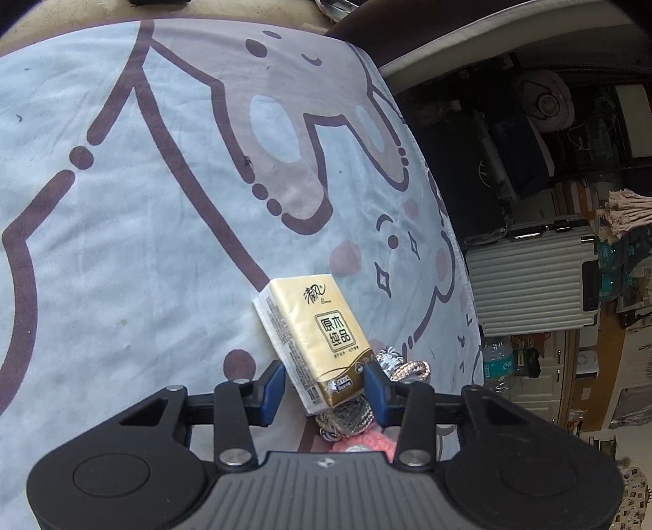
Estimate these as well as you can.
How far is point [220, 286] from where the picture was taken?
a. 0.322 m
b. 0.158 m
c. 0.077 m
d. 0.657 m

b

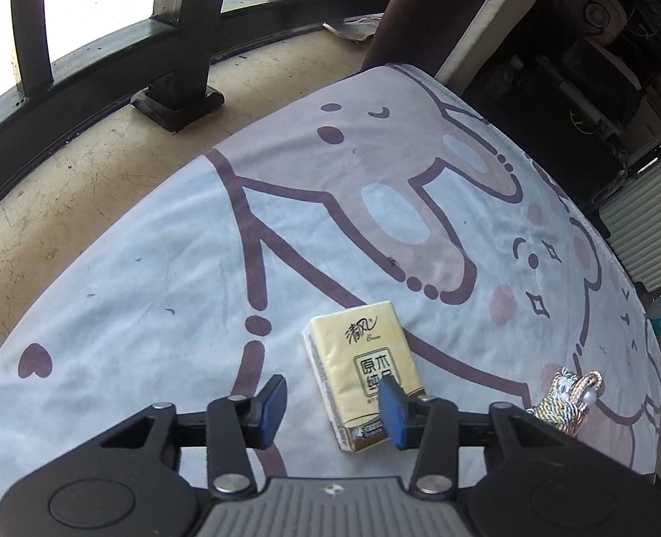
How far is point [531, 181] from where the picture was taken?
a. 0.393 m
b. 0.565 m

a

